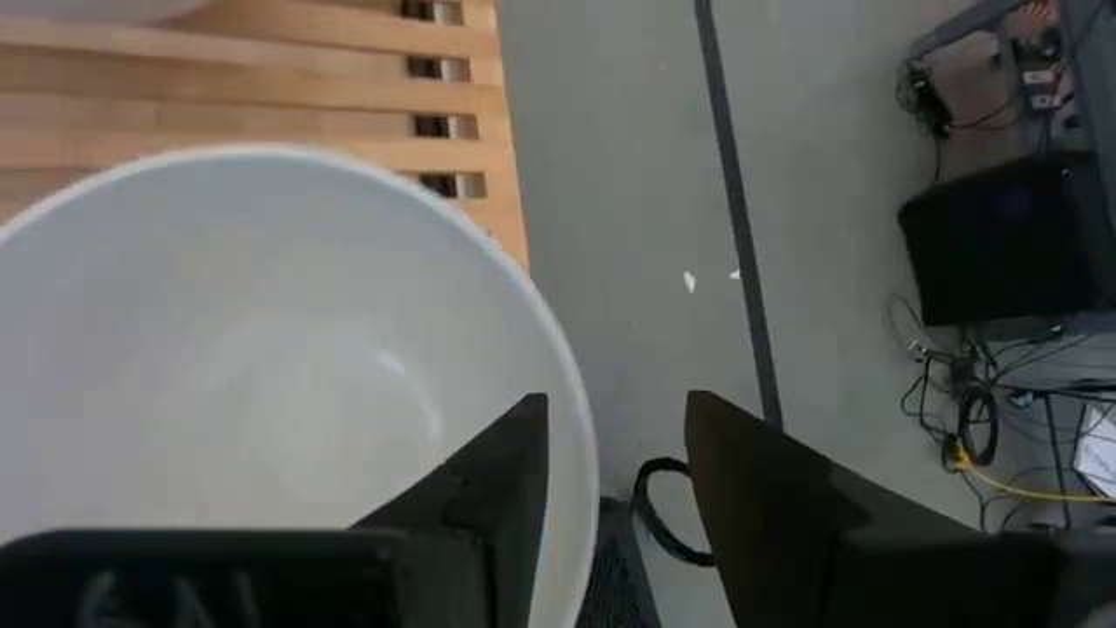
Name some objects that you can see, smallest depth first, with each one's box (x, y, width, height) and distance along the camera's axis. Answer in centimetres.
- white bowl: [0, 147, 598, 481], 16.4 cm
- black cable: [631, 457, 84, 110], 136.2 cm
- black cable: [957, 387, 42, 79], 203.8 cm
- black power adapter: [905, 66, 49, 74], 216.0 cm

